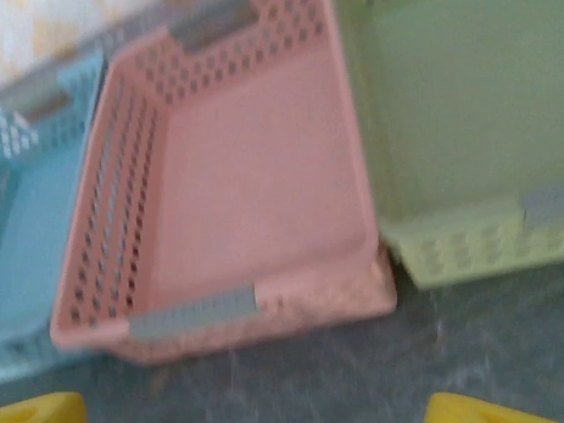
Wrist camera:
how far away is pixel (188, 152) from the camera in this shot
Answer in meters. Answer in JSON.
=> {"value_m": 0.451}
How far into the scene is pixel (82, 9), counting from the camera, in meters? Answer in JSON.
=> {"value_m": 0.474}
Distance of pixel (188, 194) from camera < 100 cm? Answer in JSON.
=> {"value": true}
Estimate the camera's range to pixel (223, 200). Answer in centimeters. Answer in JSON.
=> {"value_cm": 39.6}
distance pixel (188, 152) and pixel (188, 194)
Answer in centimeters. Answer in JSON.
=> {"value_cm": 5.1}
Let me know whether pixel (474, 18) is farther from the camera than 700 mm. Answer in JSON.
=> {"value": false}
